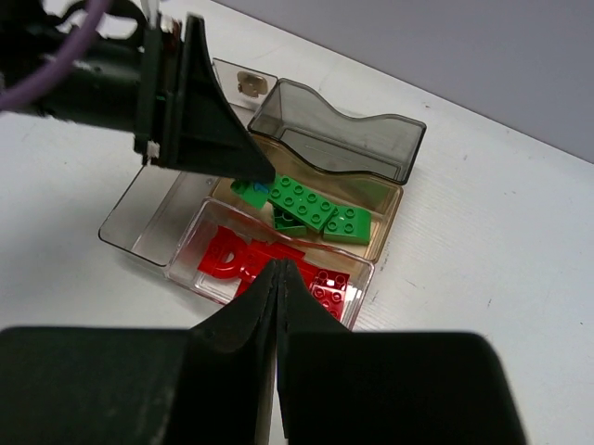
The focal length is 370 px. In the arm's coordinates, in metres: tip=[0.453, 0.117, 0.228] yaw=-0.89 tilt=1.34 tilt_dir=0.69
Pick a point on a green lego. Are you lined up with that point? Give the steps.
Green lego: pixel (306, 206)
Going straight down, the gripper lands at: (295, 344)
Gap right in the image ≈ 0.011 m
Gap up in the image ≈ 0.123 m
Image right, in the arm's axes = (cos(yaw), sin(yaw)) = (cos(-0.89), sin(-0.89)) = (0.629, -0.777)
Image up, in the arm's axes = (-sin(yaw), cos(yaw)) = (0.777, 0.629)
Move = gap right × image right + gap up × image up = 0.011 × (0.629, -0.777) + 0.123 × (0.777, 0.629) = (0.102, 0.069) m
Goal = tip + move = (0.453, 0.117) + (0.102, 0.069) = (0.555, 0.186) m
Distance to move = √(0.102² + 0.069²) = 0.123 m
Lined up (within 0.02 m)? 0.123 ≥ 0.02, so no
